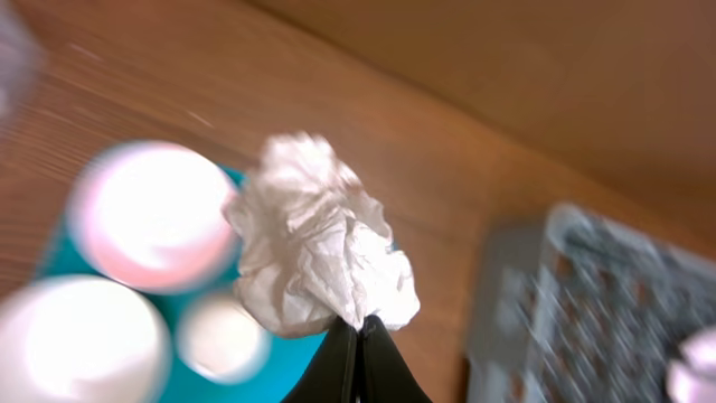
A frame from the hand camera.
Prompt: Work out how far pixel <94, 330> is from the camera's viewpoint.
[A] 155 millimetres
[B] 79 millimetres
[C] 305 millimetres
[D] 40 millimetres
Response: C

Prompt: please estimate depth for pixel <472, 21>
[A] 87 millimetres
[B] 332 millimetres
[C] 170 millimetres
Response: B

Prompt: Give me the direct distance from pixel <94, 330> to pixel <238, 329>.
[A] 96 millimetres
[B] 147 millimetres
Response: B

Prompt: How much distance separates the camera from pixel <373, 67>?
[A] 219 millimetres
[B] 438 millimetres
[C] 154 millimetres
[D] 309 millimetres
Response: B

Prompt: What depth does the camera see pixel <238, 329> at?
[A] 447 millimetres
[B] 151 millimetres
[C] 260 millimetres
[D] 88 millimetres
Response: C

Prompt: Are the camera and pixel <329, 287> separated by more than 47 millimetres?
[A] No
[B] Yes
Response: B

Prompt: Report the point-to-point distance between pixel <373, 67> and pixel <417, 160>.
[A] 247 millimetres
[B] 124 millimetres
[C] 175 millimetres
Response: B

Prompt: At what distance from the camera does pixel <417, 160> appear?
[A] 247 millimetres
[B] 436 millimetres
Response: B

